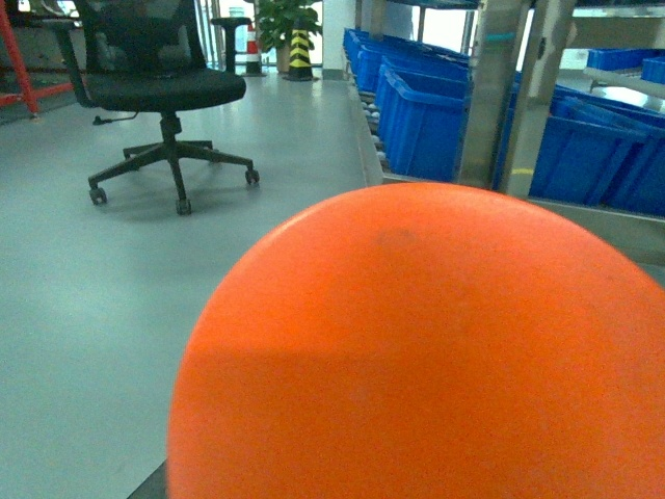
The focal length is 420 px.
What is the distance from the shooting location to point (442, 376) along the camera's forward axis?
63 millimetres

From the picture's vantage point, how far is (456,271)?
7.3cm

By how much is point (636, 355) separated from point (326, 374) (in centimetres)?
5.0

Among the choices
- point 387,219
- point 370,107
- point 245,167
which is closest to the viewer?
point 387,219

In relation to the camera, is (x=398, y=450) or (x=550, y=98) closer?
(x=398, y=450)

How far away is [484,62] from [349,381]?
2.253ft

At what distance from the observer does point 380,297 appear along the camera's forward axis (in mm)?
71

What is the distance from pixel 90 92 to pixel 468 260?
1.558 m

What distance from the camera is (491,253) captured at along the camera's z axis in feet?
0.249

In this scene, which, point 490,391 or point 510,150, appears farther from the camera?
point 510,150

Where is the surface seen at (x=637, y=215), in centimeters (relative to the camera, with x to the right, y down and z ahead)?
(61.2, -8.7, 85.3)

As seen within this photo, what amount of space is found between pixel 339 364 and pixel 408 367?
1.1cm

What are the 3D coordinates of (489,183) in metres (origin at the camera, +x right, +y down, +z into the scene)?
(0.267, -0.133, 0.743)

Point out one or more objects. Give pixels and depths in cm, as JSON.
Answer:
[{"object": "capacitor", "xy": [436, 352], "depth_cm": 6.5}]

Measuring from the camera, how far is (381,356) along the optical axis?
65 mm

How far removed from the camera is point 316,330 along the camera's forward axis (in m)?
0.069

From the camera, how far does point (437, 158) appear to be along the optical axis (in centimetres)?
82.4

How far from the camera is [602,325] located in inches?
2.69
